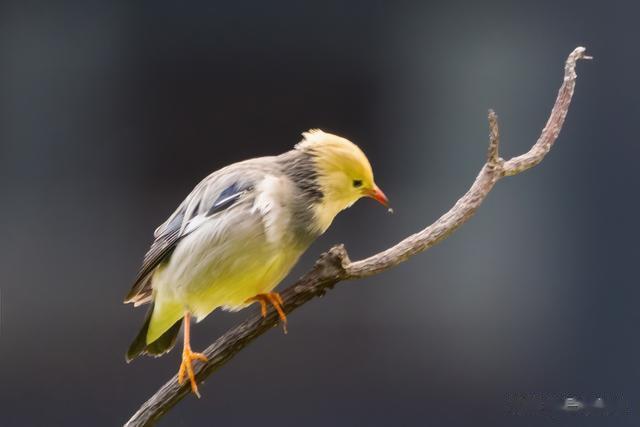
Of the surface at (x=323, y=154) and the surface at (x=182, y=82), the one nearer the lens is the surface at (x=323, y=154).
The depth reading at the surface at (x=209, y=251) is 72.9cm.
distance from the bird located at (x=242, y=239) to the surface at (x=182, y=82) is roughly 30.1cm
